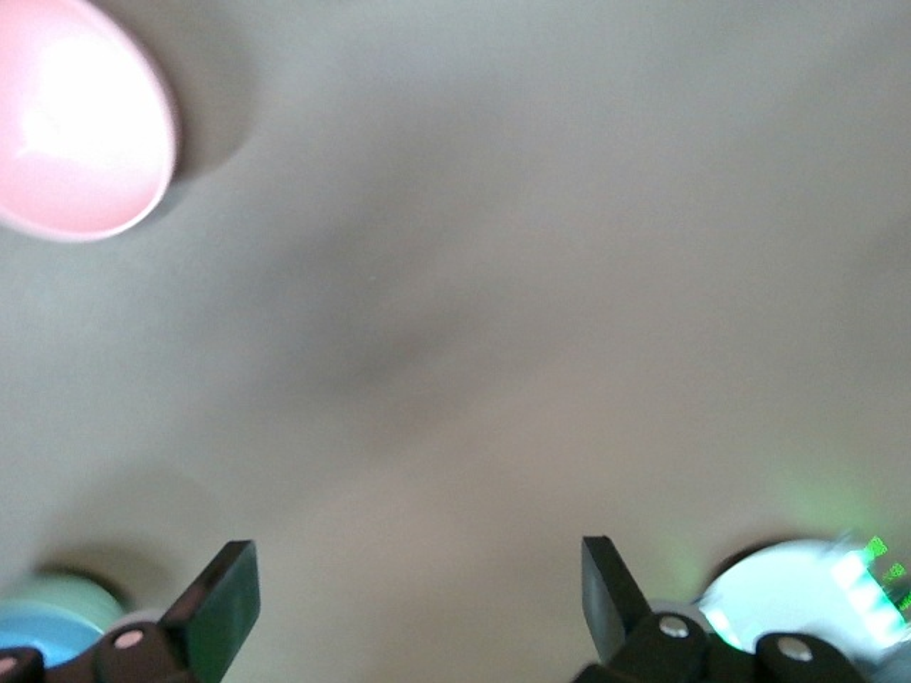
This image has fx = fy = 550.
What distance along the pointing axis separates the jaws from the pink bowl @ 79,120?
19.6 cm

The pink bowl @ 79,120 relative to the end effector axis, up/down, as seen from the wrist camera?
Up: 17.6 cm

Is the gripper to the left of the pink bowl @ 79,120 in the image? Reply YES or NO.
NO

